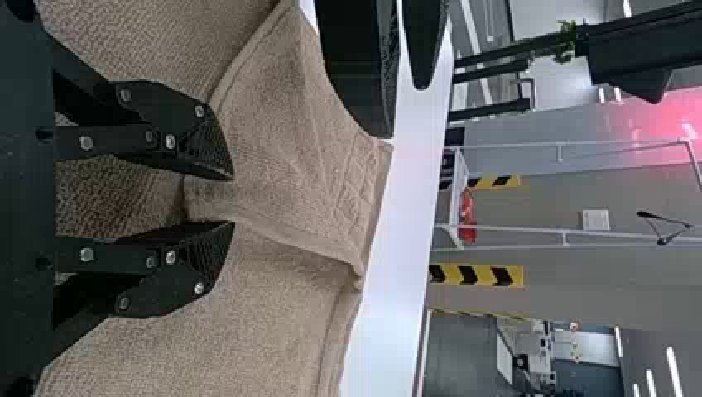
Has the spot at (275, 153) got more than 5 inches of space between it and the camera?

yes

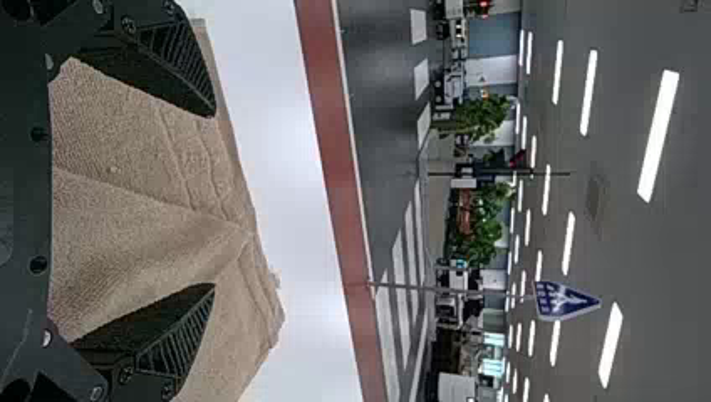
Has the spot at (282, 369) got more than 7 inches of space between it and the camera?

yes

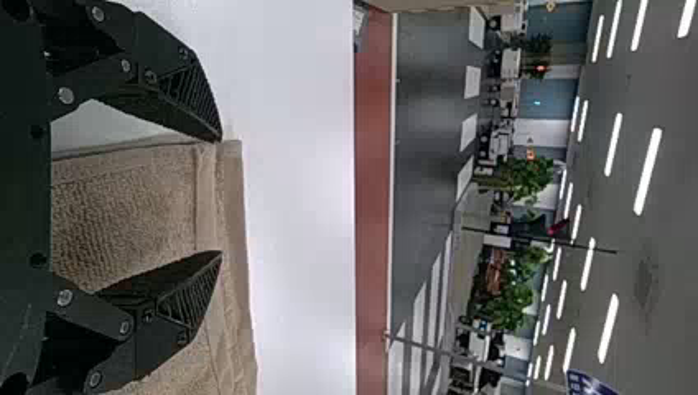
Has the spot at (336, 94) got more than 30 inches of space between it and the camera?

no

